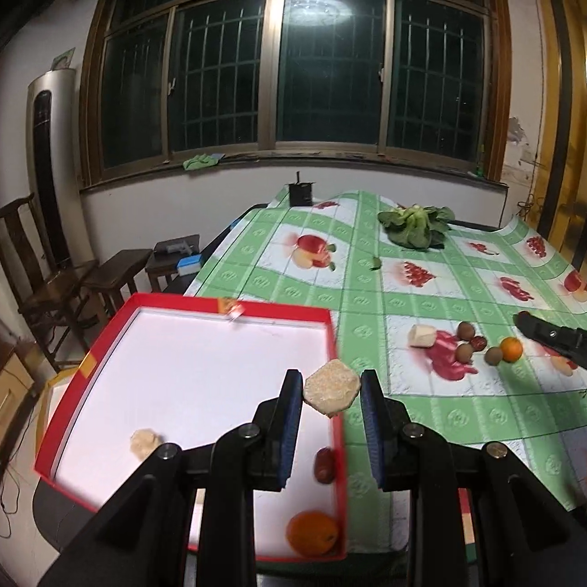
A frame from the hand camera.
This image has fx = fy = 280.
### Zoomed in at the bottom of this image and scrolling up, which of the pale chunk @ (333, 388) or the orange @ (312, 533) comes into view first?
The orange

### Suppose the image is rotated 180 degrees. Which of the orange @ (312, 533) or the pale chunk would end up nearer the top edge?
The orange

